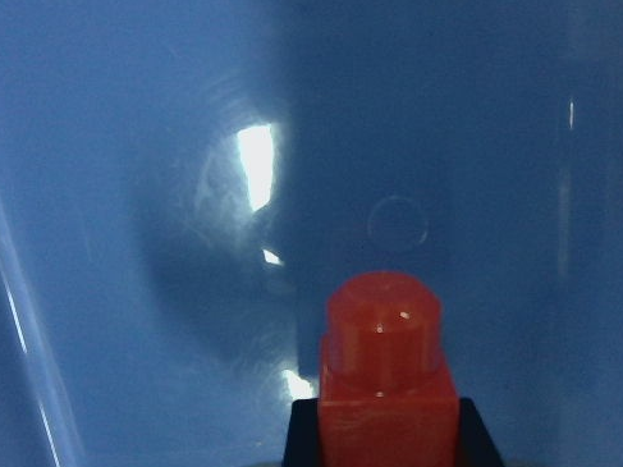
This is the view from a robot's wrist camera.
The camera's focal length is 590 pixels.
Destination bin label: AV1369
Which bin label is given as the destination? AV1369
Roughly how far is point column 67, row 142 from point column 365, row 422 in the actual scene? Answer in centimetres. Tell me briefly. Close to 10.0cm.
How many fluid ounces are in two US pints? Two US pints contain 32 US fluid ounces.
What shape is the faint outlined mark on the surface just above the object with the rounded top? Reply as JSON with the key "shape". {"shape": "circle"}
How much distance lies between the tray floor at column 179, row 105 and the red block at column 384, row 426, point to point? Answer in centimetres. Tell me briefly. I get 9.1cm.
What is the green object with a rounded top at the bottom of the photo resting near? The object with the rounded top is red, not green.
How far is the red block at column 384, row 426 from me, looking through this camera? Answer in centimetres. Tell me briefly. Its depth is about 13.0cm.
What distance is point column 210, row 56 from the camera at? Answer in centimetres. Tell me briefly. Close to 14.6cm.
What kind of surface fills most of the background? A shiny blue surface
